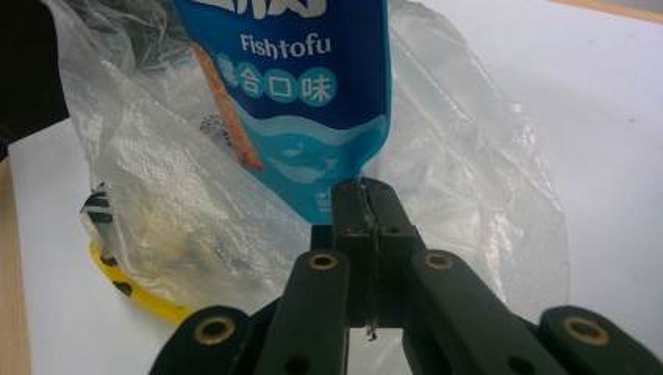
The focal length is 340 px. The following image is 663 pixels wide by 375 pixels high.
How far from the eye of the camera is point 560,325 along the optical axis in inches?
2.18

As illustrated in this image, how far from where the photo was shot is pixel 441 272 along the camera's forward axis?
2.67 inches

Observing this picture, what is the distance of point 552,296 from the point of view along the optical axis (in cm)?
16.3

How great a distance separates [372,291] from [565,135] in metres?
0.215

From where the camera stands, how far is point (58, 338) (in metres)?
0.192

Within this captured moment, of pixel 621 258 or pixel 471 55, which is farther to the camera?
pixel 471 55

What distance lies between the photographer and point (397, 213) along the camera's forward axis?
9.0 cm

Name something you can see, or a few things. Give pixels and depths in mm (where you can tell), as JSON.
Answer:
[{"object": "blue snack pouch", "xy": [290, 86], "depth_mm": 134}, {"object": "clear plastic bag", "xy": [157, 188]}]

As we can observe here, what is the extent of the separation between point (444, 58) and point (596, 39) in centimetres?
12.8

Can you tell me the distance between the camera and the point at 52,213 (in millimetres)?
259

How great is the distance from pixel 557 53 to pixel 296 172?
25.7 cm

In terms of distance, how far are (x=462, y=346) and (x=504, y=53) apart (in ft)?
1.018

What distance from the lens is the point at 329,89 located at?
13.2 centimetres

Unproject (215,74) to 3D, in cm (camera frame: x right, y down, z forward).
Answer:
(-5.6, -5.5, 16.3)

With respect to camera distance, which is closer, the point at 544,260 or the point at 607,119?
the point at 544,260

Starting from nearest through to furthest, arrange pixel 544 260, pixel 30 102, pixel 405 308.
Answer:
pixel 405 308 → pixel 544 260 → pixel 30 102

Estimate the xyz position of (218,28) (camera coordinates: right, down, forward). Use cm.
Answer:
(-4.4, -6.3, 13.3)

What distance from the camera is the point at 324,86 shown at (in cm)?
13.1
